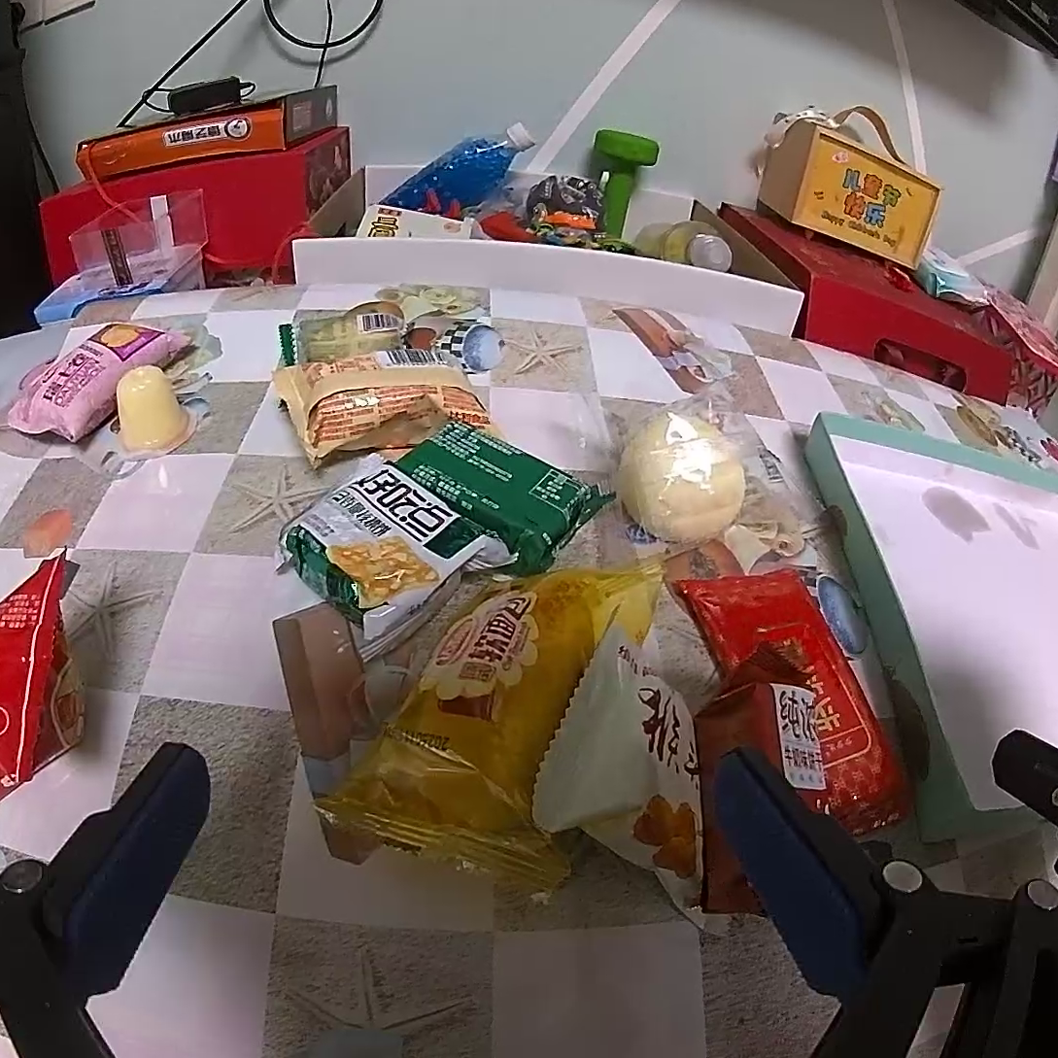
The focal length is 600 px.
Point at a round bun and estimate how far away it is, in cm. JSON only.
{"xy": [679, 474], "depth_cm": 22.7}
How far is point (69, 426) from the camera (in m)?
0.253
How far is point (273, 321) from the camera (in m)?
0.336
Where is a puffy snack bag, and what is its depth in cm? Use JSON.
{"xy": [447, 785], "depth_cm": 13.0}
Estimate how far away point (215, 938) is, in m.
0.137
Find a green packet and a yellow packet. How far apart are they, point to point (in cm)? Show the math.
Green packet: at (500, 487), depth ~ 22.6 cm
Yellow packet: at (382, 399), depth ~ 24.5 cm
Difference in the image plane ~ 6.4 cm
Depth difference = 24.5 - 22.6 = 1.9 cm
Total distance = sqrt(difference in the image plane**2 + depth difference**2) = sqrt(6.4**2 + 1.9**2) = 6.7 cm
